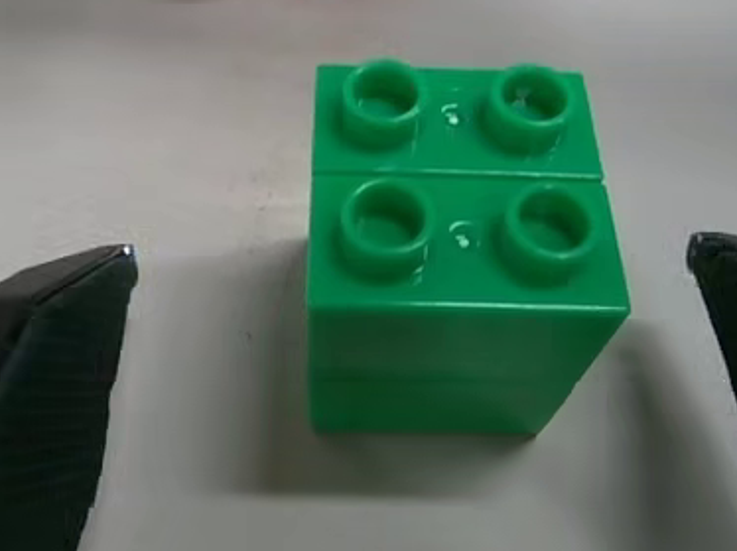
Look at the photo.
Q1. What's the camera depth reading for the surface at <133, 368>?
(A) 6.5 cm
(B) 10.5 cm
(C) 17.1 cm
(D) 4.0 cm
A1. B

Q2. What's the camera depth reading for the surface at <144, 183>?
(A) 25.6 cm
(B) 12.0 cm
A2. B

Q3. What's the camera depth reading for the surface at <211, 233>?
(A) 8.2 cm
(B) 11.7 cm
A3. B

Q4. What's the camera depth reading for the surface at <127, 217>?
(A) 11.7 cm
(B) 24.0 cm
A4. A

